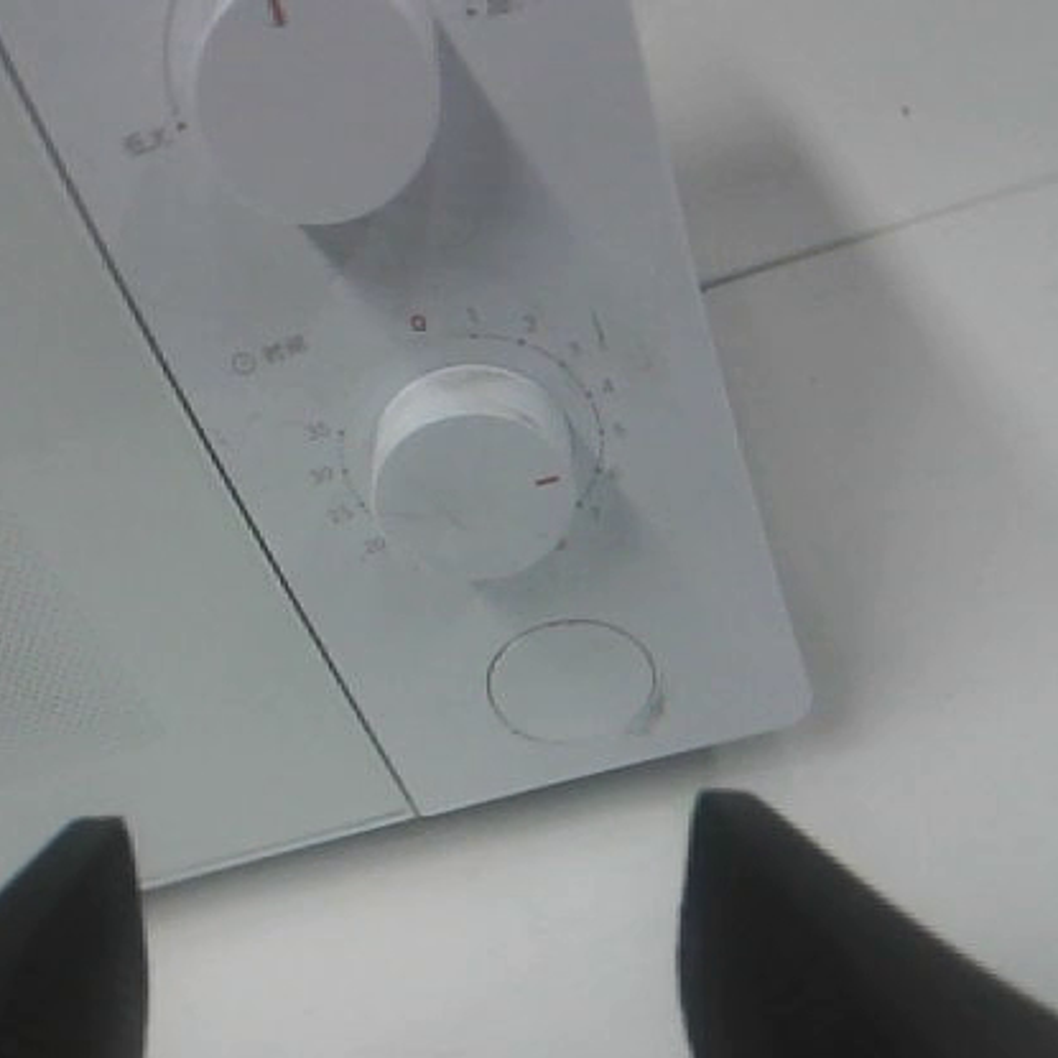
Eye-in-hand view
Prompt: Ignore everything else; how wide is the button, in millimetres? Format: JSON
Response: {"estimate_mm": 35}

